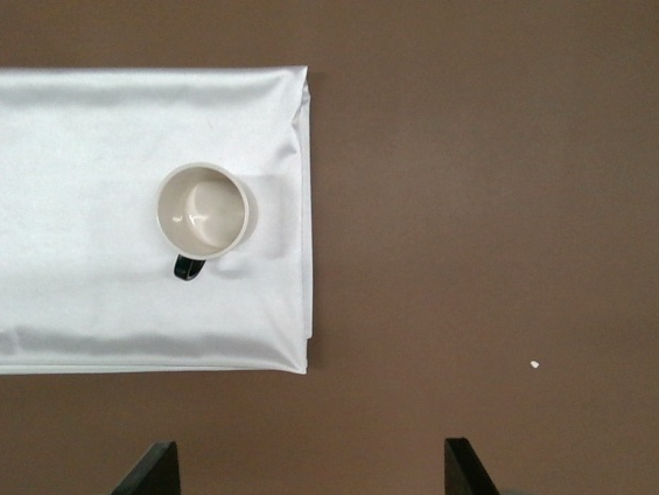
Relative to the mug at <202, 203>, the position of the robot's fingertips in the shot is lower.
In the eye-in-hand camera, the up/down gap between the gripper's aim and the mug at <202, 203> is 108 mm up.
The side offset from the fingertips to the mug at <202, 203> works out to 149 mm left.
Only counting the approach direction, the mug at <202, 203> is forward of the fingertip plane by 376 mm.
